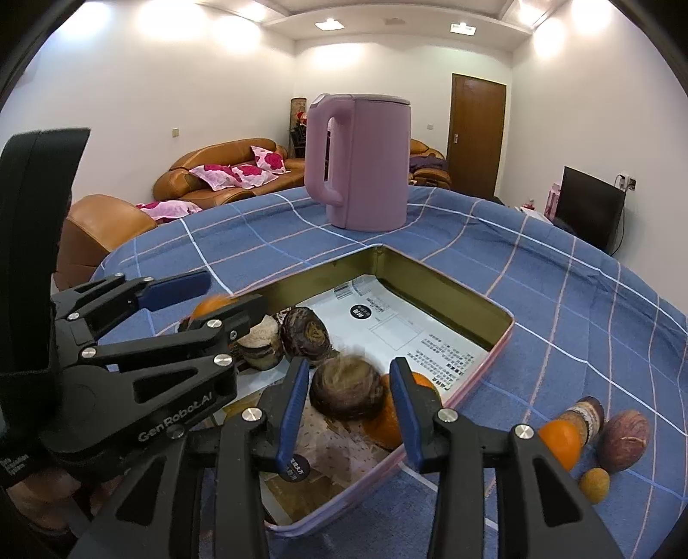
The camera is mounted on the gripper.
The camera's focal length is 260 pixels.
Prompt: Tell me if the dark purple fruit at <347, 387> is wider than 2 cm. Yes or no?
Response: yes

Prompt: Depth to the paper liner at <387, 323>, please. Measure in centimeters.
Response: 22.9 cm or so.

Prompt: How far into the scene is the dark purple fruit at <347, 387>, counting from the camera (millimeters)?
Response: The dark purple fruit at <347, 387> sits about 104 mm away.

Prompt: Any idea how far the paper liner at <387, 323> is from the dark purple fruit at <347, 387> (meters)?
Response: It comes to 0.131 m.

